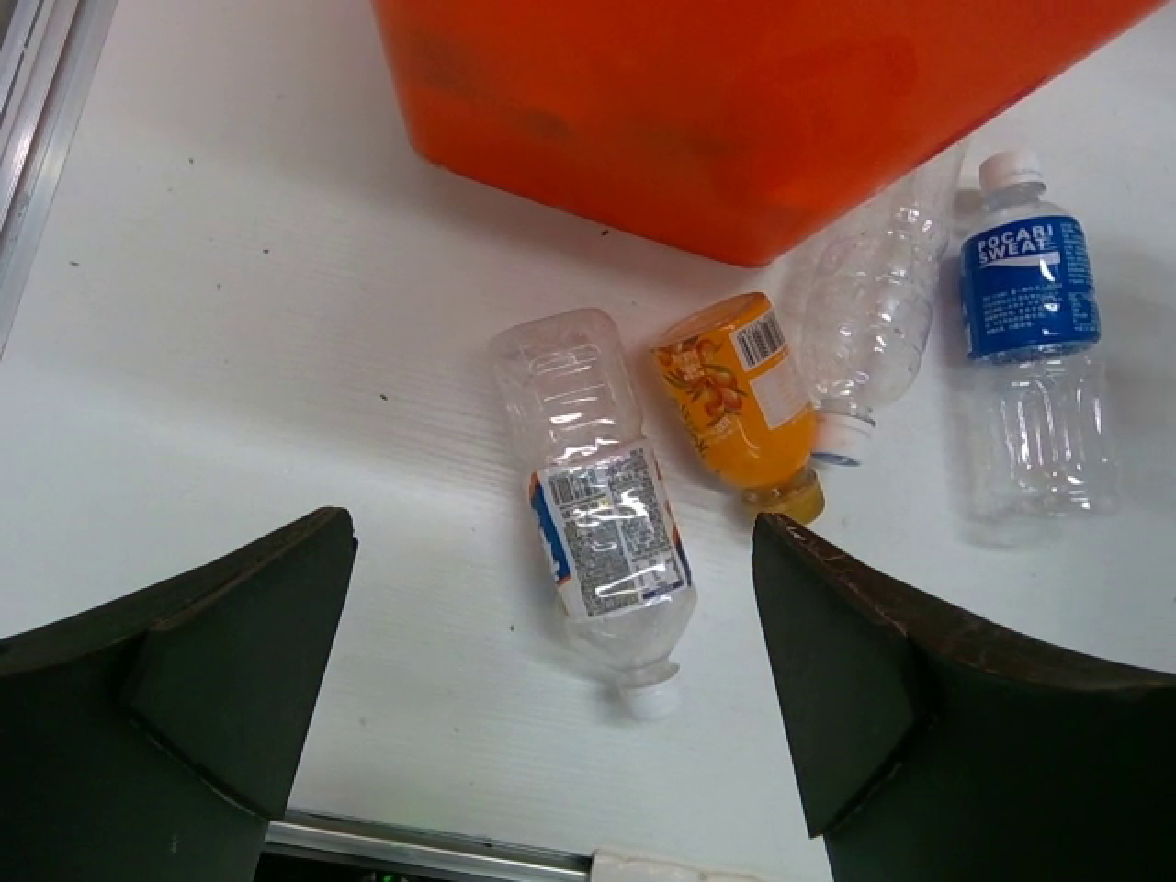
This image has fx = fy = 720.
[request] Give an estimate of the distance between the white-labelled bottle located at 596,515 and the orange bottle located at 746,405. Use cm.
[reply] 8.8
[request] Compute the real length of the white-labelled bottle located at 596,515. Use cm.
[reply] 18.8
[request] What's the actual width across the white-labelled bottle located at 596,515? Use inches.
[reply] 2.4
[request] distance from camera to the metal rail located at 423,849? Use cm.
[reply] 36.1
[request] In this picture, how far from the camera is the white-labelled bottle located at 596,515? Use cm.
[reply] 32.5
